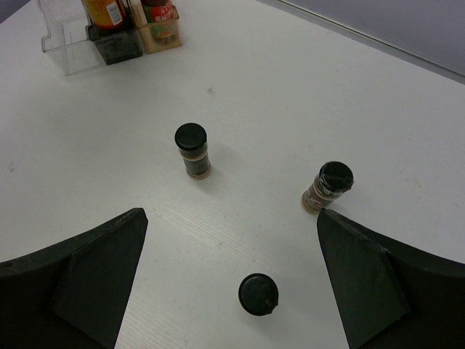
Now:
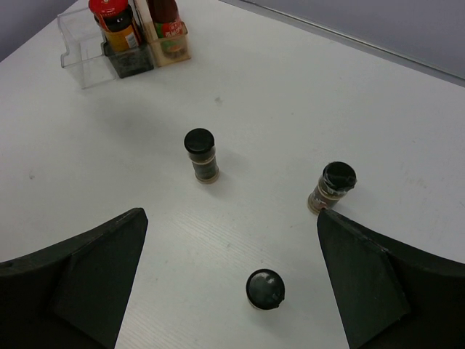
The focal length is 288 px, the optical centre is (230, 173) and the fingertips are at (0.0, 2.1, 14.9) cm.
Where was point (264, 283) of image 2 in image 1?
[258, 288]
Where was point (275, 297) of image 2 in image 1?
[269, 302]
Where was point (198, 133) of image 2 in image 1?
[190, 128]
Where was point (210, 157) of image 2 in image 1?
[202, 153]
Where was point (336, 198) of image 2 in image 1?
[331, 198]
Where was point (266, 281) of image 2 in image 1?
[259, 287]
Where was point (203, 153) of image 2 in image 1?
[194, 150]
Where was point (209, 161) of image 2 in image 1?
[201, 157]
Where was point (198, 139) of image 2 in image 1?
[190, 135]
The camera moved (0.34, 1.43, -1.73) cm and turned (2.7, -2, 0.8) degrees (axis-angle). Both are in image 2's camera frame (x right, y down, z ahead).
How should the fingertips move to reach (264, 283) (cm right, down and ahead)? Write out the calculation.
Same point in image 1: (258, 288)
Lens distortion: small
Without the rotation = (258, 288) rotated by (-2.7, 2, -0.8) degrees = (271, 304)
Parallax in y = 304 - 283 = 21 px
Pixels from centre = 304 - 173 = 131 px
Depth = (focal length * move down - pixels from centre * move ahead) / parallax = (288 * 1.43 - 131 * (-1.73)) / 21 = (411.84 - (-226.63)) / 21 = 638.47 / 21 = 30.4 cm
Right of the camera = (x - centre x) * depth / focal length = (264 - 230) * 30.4 / 288 = 3.6 cm
Down from the camera = (y - centre y) * depth / focal length = (283 - 173) * 30.4 / 288 = 11.6 cm
Offset = (right, down, depth) - fingertips = (3.6, 11.6, 30.4) - (0.0, 2.1, 14.9) = (3.6, 9.5, 15.5) cm
Would closing now pinch that exact spot? no
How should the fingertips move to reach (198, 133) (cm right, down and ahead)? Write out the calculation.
Same point in image 1: (190, 128)
Lens distortion: small
Without the rotation = (190, 128) rotated by (-2.7, 2, -0.8) degrees = (200, 142)
Parallax in y = 142 - 133 = 9 px, too small to triangulate
Depth by eye ≈ 38.8 cm
Right of the camera = (x - centre x) * depth / focal length = (198 - 230) * 38.8 / 288 = -4.3 cm
Down from the camera = (y - centre y) * depth / focal length = (133 - 173) * 38.8 / 288 = -5.4 cm
Offset = (right, down, depth) - fingertips = (-4.3, -5.4, 38.8) - (0.0, 2.1, 14.9) = (-4.3, -7.5, 23.9) cm
Would closing now pinch that exact spot? no
